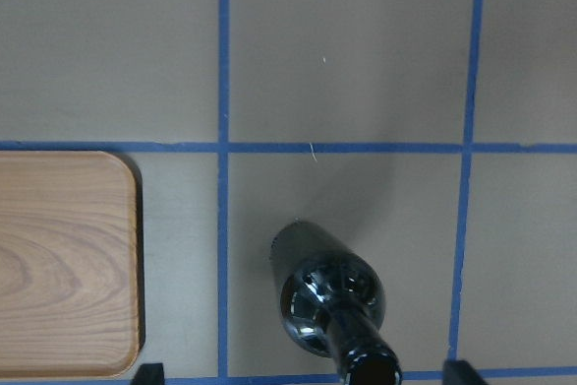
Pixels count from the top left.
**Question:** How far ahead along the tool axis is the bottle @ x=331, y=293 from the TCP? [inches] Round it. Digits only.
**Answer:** 5

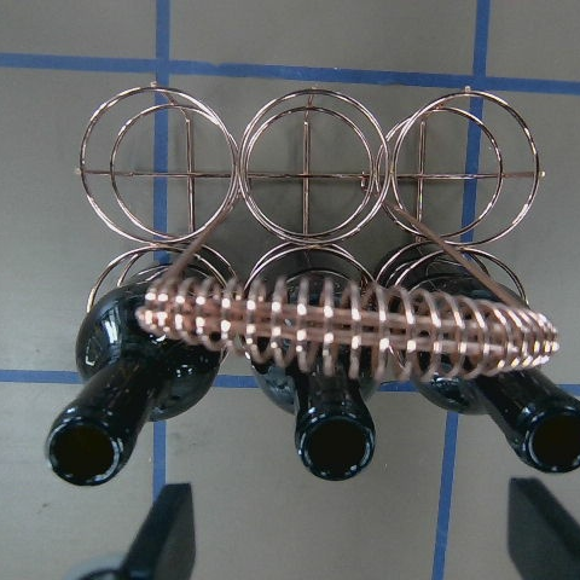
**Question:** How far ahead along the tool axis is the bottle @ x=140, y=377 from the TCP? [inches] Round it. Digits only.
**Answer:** 2

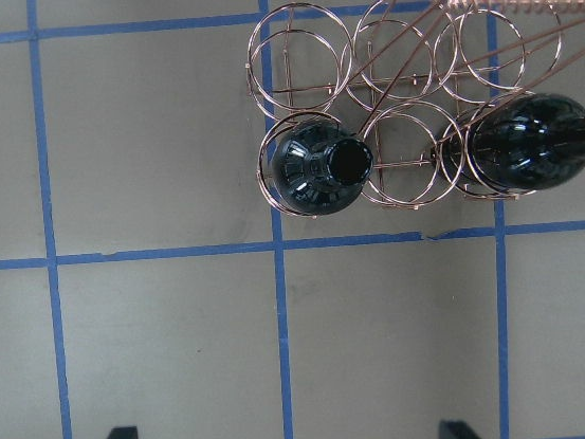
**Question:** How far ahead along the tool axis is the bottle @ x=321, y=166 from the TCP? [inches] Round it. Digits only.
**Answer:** 5

